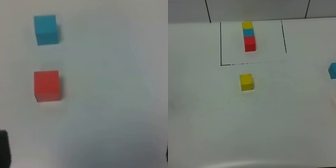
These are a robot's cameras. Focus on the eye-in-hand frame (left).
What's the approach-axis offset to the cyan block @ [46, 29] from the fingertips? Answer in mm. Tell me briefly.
Around 292 mm forward.
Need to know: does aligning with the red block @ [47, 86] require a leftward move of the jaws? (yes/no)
yes
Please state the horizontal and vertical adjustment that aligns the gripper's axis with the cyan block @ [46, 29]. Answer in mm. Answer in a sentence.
Shift 58 mm left and 19 mm up.
